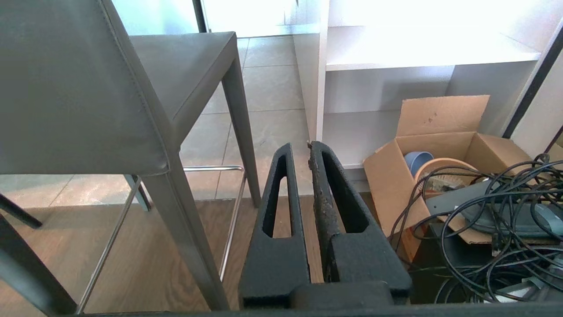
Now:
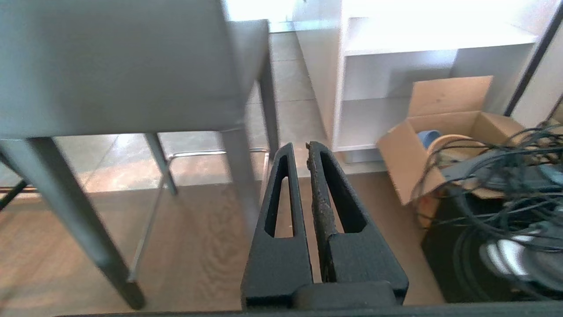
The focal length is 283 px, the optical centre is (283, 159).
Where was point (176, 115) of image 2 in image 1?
[83, 157]
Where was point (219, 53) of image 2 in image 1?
[118, 88]
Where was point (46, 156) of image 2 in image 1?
out of view
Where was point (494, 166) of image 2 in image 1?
[484, 203]
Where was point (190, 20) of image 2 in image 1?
[70, 49]
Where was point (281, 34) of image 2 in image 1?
[279, 37]
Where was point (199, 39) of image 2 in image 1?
[89, 72]
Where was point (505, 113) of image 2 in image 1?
[503, 135]
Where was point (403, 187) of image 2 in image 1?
[386, 216]
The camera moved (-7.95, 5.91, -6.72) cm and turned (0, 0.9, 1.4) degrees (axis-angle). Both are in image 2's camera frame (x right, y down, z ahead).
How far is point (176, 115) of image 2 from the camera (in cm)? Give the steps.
In image 1: (83, 157)
Lens distortion: small
With the camera's turn undone = (83, 157) rotated by (0, -0.9, -1.4) degrees = (76, 162)
Disparity in x = 76 - 176 = -100 px
Pixels from centre = 76 - 283 = -207 px
Depth = (focal length · move right - pixels from centre · move ahead) / disparity = (283 · (-7.95) - (-207) · (-6.72)) / (-100) = (-2249.85 - 1391.04) / (-100) = -3640.89 / (-100) = 36.4 cm
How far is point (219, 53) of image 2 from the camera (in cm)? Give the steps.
In image 1: (118, 88)
Lens distortion: small
With the camera's turn undone = (118, 88) rotated by (0, -0.9, -1.4) degrees = (110, 91)
Disparity in x = 110 - 219 = -109 px
Pixels from centre = 110 - 283 = -173 px
Depth = (focal length · move right - pixels from centre · move ahead) / disparity = (283 · (-7.95) - (-173) · (-6.72)) / (-109) = (-2249.85 - 1162.56) / (-109) = -3412.41 / (-109) = 31.3 cm
